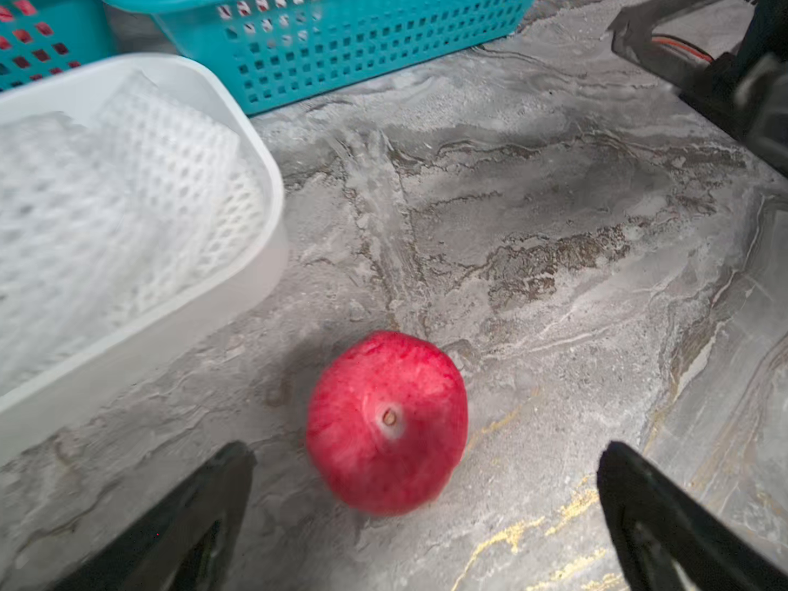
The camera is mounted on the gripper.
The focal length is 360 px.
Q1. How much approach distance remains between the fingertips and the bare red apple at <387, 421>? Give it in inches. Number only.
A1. 1.5

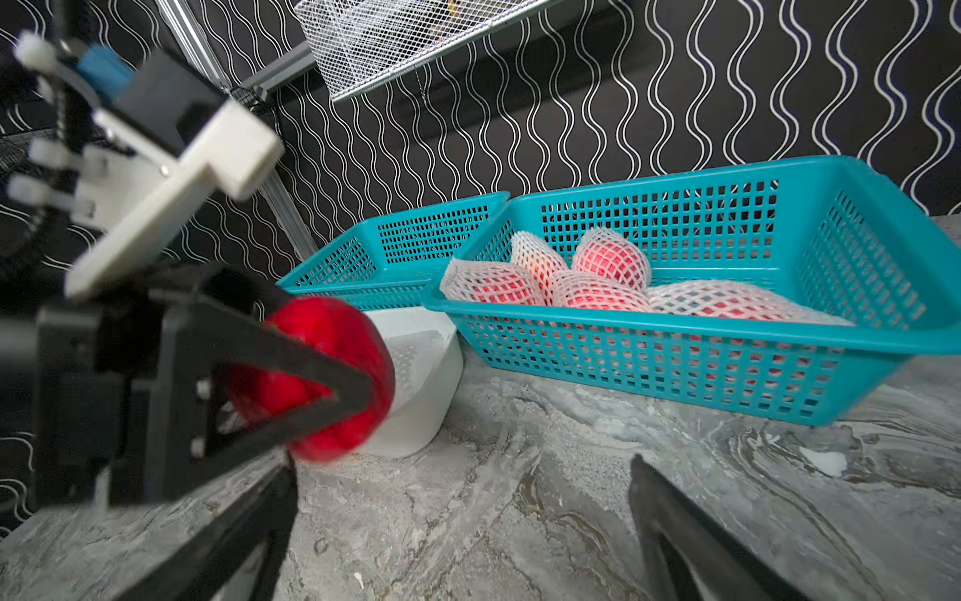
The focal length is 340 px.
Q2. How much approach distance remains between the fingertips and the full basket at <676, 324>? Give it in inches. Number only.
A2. 4.6

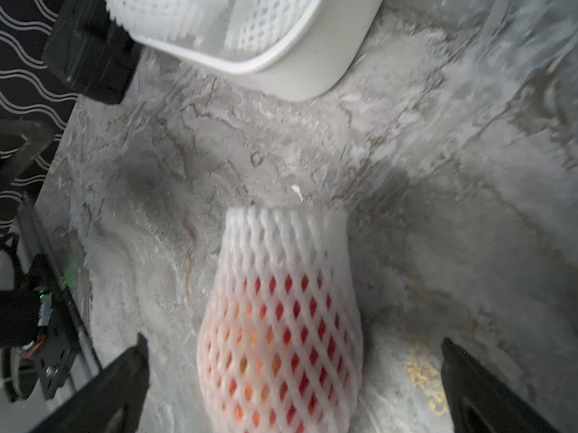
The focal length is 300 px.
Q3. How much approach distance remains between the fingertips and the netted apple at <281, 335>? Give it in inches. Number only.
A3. 0.9

